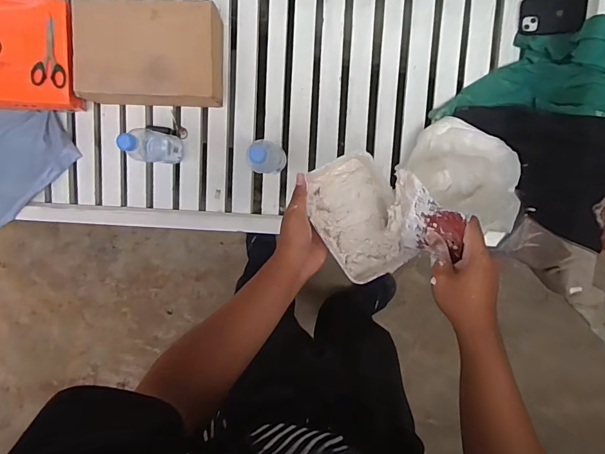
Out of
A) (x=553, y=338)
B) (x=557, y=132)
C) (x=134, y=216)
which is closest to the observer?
(x=557, y=132)

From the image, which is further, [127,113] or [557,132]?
[127,113]

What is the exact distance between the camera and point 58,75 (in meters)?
0.882

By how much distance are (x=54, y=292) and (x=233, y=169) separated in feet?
3.563

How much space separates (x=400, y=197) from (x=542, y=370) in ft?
4.393

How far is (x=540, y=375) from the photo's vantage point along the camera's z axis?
1.468 metres

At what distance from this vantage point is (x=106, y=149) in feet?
3.377

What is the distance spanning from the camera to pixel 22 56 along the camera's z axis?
873 mm

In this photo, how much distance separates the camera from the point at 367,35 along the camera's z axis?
3.050ft

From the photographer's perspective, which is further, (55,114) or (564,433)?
(564,433)

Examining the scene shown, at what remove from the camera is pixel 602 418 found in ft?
4.823

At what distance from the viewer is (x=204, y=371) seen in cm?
47.3

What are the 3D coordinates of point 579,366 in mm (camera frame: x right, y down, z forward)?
(1016, 511, 1449)

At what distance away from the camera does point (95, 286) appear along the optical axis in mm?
1516

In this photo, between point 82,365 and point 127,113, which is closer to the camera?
point 127,113

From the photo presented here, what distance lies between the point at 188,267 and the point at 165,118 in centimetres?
61.1

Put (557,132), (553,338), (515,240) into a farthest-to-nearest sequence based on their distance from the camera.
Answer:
(553,338) > (515,240) > (557,132)

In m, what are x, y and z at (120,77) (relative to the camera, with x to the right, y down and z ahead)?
(-0.410, -0.335, 0.889)

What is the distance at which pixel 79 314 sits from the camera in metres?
1.529

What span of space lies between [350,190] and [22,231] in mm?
1507

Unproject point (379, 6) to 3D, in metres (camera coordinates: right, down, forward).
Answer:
(0.180, -0.511, 0.919)

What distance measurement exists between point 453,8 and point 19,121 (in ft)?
3.497

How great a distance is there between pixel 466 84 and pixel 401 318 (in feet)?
2.860
